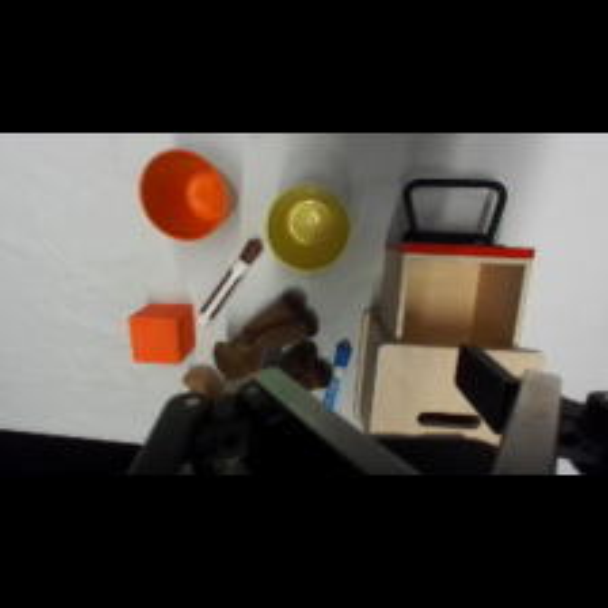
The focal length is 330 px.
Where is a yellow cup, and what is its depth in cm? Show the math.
Pixel: (308, 226)
Endpoints: (267, 228), (348, 228)
Size in the image = 348 − 267 = 81 px
True size ≈ 8.7 cm
Distance from the camera = focal length × true size ÷ size in the image = 330 × 8.7 ÷ 81 = 35.4 cm
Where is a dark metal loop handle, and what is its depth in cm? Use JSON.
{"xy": [416, 185], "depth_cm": 34.3}
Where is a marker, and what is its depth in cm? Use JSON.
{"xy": [343, 356], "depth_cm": 41.1}
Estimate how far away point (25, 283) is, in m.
0.416
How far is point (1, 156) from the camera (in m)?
0.371
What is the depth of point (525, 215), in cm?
36.5
